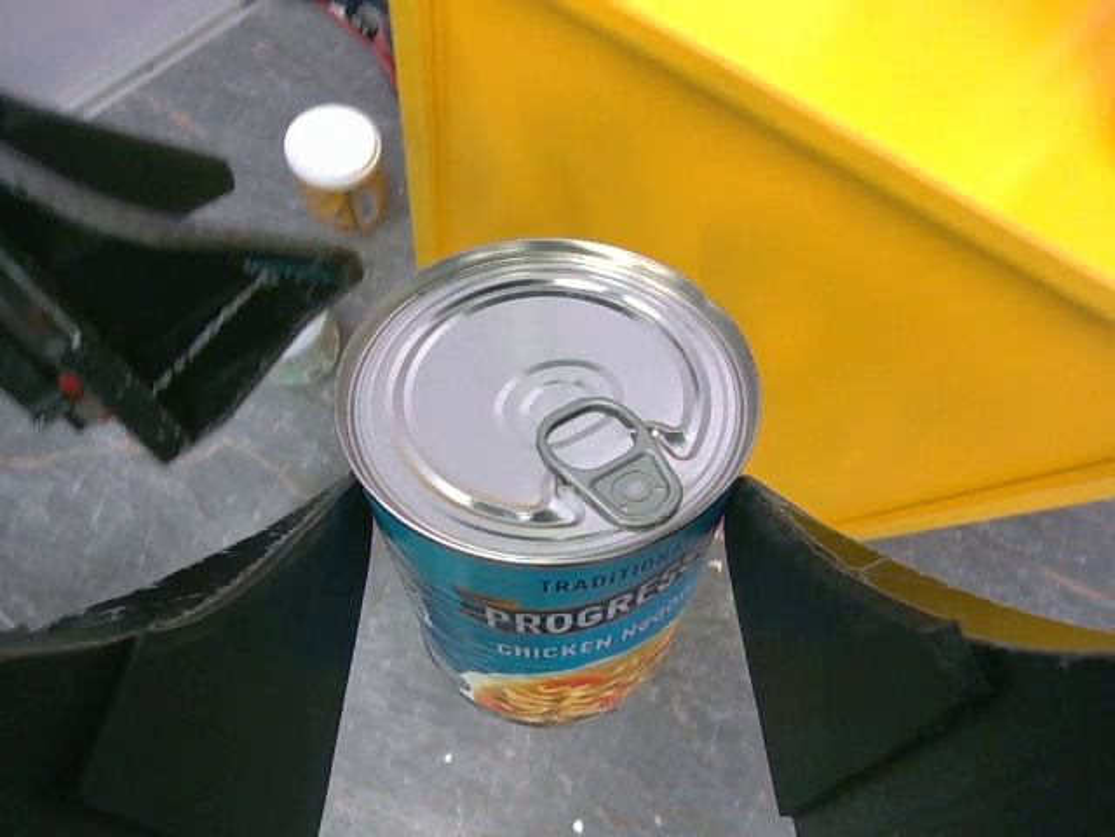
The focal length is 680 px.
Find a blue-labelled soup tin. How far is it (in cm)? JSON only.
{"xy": [549, 401], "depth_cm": 13.5}
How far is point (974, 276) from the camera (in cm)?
22.6
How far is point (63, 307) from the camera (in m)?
0.15
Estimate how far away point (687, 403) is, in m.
0.13
